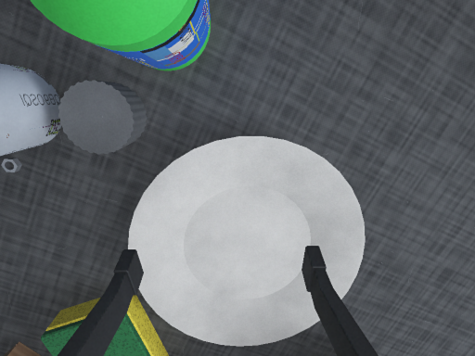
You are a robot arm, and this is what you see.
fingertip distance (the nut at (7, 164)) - 17 cm
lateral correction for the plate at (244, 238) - Right
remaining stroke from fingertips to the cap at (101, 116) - 6 cm
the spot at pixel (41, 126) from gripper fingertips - 14 cm
